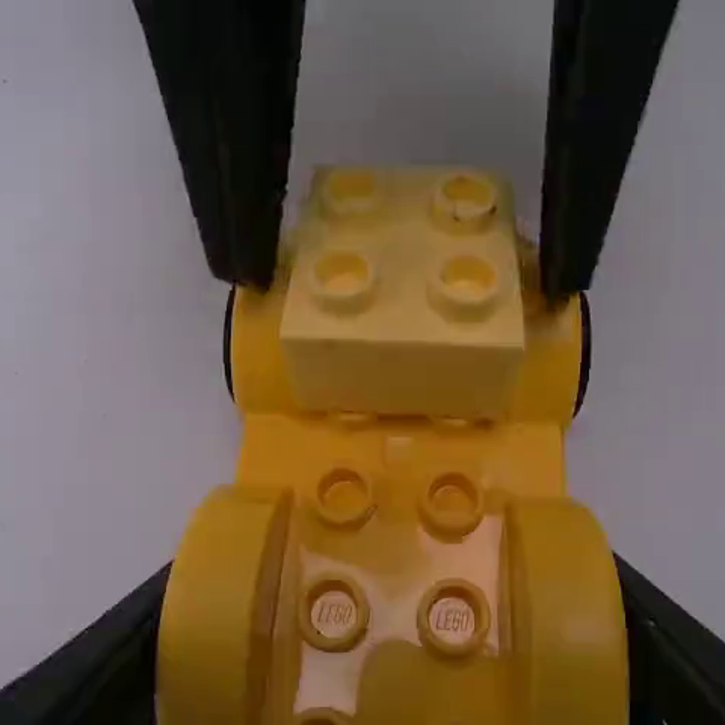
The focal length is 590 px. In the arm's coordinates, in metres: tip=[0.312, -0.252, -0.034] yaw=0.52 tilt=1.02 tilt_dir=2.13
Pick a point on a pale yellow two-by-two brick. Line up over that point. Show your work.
Pale yellow two-by-two brick: at (404, 364)
Spot straight below the gripper: (393, 582)
Error right in the picture ≈ 0.003 m
Error up in the picture ≈ 0.024 m
Picture right, in the arm's axes = (cos(yaw), sin(yaw)) = (cos(0.52), sin(0.52)) = (0.868, 0.497)
Picture up, in the arm's axes = (-sin(yaw), cos(yaw)) = (-0.497, 0.868)
Move = error right * picture right + error up * picture up = 0.003 * (0.868, 0.497) + 0.024 * (-0.497, 0.868) = (-0.009, 0.022) m
Target = tip + move = (0.312, -0.252) + (-0.009, 0.022) = (0.303, -0.230) m
Length of the move = sqrt((-0.009)^2 + 0.022^2) = 0.024 m
Lined up to begin with (within 0.02 m)? 0.024 >= 0.02, so no
